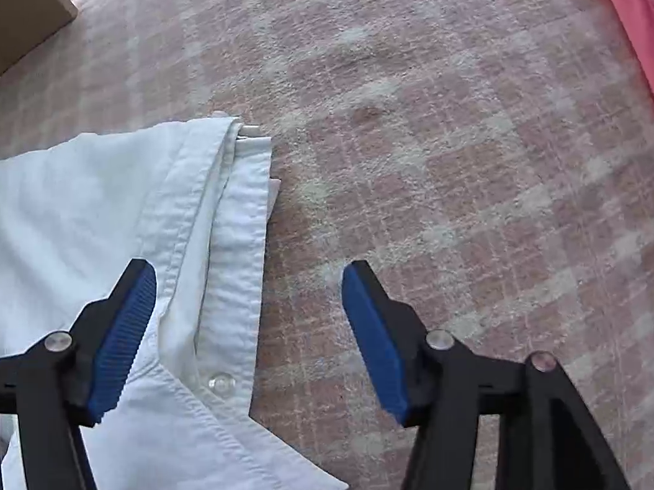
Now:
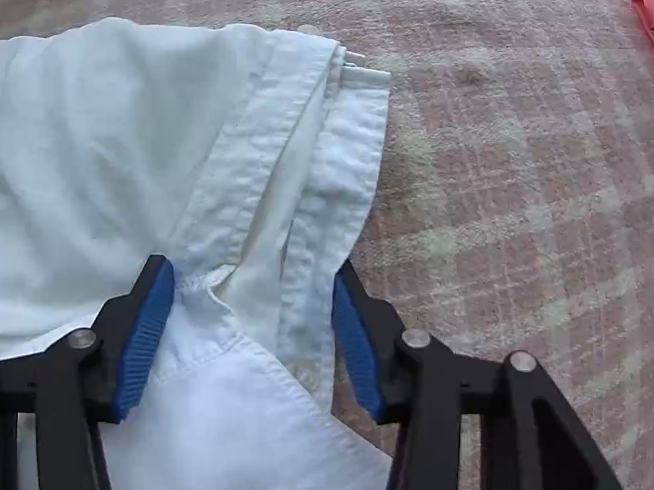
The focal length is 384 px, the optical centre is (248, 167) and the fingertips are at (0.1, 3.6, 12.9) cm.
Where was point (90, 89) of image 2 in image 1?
[69, 190]
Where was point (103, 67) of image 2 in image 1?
[76, 174]
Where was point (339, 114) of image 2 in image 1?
[234, 181]
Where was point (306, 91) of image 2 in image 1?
[207, 169]
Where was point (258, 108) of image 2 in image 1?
[174, 187]
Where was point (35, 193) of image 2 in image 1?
[42, 266]
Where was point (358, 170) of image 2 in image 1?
[248, 224]
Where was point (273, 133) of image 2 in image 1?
[186, 207]
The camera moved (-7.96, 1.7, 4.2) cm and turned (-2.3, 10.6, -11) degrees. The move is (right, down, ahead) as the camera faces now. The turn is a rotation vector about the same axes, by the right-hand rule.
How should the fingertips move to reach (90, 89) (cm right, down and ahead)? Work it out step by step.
In image 1: (69, 190)
Lens distortion: too large to triangulate
Estimated depth ≈ 14.1 cm
Right of the camera ≈ -6.3 cm
Down from the camera ≈ -3.1 cm
From the fingertips = (right, down, depth) - fingertips = (-6.3, -3.1, 14.1) - (0.1, 3.6, 12.9) = (-6.4, -6.7, 1.2) cm
Is that point where the fingertips would close? no
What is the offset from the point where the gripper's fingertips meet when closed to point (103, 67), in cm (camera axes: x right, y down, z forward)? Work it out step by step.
In image 1: (76, 174)
Lens distortion: too large to triangulate
Estimated depth ≈ 14.3 cm
Right of the camera ≈ -5.9 cm
Down from the camera ≈ -4.0 cm
From the fingertips = (right, down, depth) - fingertips = (-5.9, -4.0, 14.3) - (0.1, 3.6, 12.9) = (-6.0, -7.6, 1.4) cm
Is that point where the fingertips would close? no
